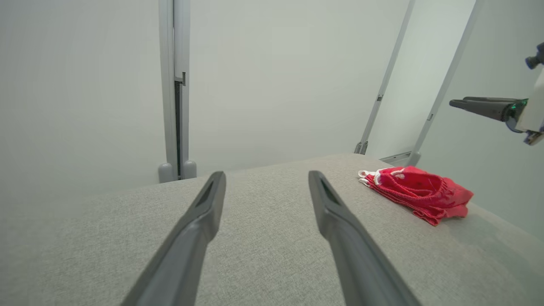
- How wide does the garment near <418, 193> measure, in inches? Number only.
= 2.7
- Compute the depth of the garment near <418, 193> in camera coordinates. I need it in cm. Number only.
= 35.5
